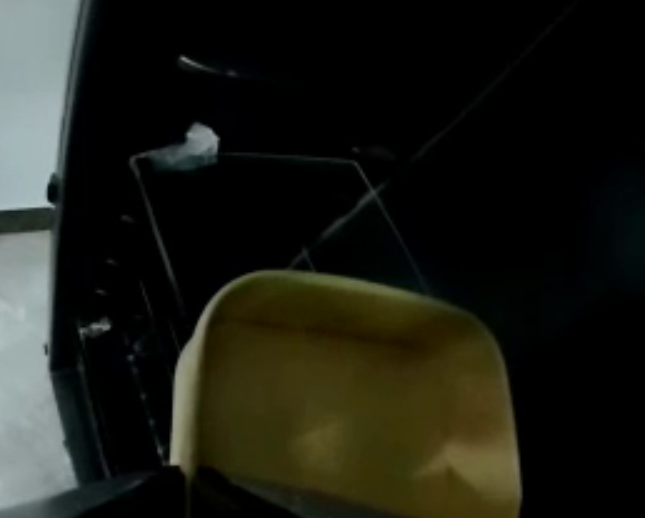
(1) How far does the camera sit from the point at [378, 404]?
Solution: 6.5 in
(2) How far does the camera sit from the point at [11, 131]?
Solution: 17.9 in
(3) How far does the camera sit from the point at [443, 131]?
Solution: 14.2 in
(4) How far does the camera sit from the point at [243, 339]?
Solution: 5.7 in
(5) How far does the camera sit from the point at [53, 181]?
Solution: 8.5 in
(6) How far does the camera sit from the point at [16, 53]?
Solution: 14.4 in
